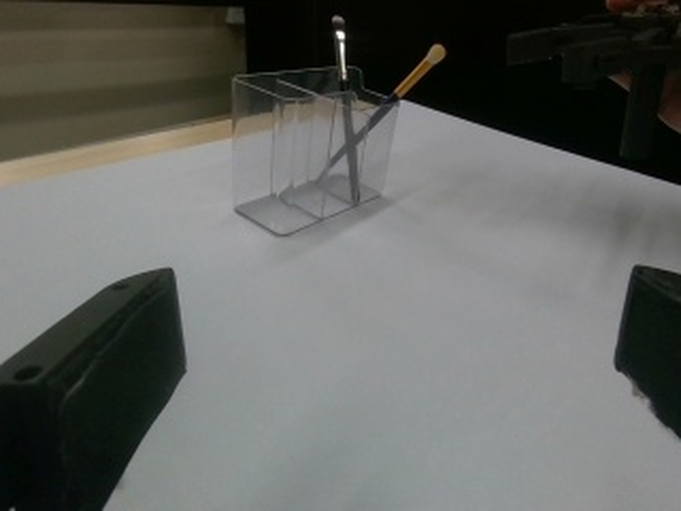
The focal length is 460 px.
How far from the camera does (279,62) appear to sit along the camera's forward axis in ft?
4.45

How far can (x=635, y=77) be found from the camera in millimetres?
333

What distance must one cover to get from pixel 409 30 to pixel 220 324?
96.5 cm

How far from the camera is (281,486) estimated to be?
7.21 inches

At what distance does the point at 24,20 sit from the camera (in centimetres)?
123.9

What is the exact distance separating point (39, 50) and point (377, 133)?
4.413ft

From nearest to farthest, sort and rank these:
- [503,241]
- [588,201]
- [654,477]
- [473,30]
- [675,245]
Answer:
1. [654,477]
2. [503,241]
3. [675,245]
4. [588,201]
5. [473,30]

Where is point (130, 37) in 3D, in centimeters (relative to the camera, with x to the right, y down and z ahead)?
(-66.1, -68.9, 146.9)

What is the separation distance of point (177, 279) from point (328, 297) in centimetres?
9.3

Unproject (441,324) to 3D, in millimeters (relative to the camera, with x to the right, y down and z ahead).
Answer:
(61, 42, 279)

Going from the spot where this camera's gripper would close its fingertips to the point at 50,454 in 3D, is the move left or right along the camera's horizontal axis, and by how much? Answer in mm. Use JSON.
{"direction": "left", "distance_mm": 48}

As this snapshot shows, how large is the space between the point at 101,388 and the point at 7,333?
0.22m

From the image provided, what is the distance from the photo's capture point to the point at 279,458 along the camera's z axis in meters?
0.19

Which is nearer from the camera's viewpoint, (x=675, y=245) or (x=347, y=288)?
(x=347, y=288)

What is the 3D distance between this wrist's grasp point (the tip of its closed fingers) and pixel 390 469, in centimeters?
11.7

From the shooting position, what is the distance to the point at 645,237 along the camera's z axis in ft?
1.36

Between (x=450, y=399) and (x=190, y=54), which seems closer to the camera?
(x=450, y=399)

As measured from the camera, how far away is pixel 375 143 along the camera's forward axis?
374mm

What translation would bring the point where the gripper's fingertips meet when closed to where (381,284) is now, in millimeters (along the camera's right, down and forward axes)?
(15, 12, 193)

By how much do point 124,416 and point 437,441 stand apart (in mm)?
169

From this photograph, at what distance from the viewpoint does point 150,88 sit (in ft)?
5.22

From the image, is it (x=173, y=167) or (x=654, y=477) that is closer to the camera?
(x=654, y=477)

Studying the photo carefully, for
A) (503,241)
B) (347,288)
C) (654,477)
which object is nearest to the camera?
(654,477)

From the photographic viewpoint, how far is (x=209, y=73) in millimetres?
1755

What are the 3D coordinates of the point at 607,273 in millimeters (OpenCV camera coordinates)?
(209, 14, 354)

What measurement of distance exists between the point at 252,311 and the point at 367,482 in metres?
0.12

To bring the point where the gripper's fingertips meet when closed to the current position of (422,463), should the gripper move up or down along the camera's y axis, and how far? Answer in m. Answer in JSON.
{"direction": "down", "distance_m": 0.083}
